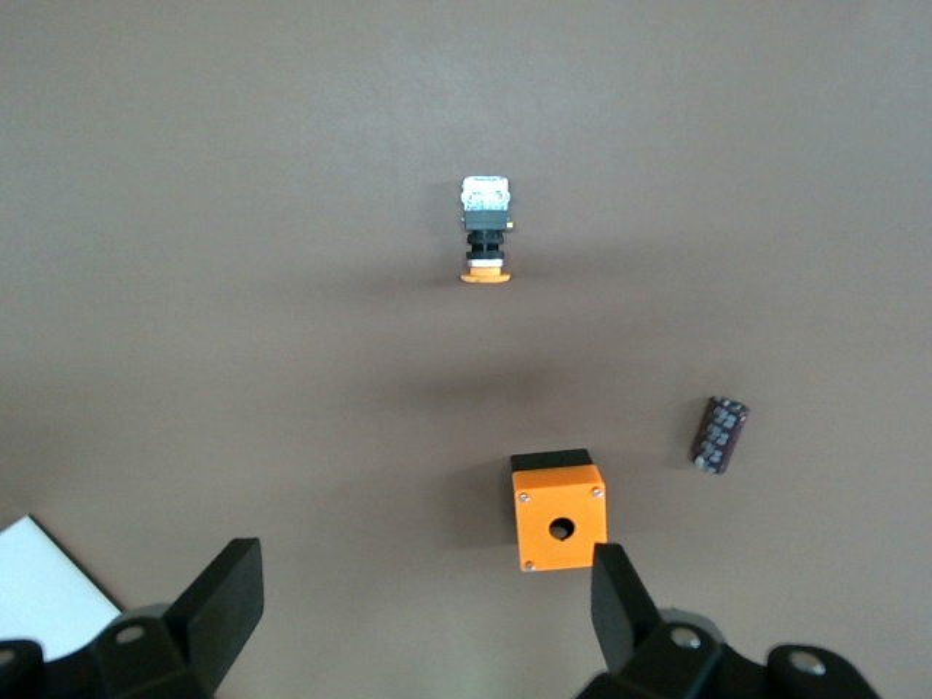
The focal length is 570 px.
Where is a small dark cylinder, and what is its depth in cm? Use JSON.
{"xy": [718, 434], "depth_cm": 48.1}
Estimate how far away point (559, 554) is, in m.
0.467
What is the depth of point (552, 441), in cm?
50.8
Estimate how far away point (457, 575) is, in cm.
54.8
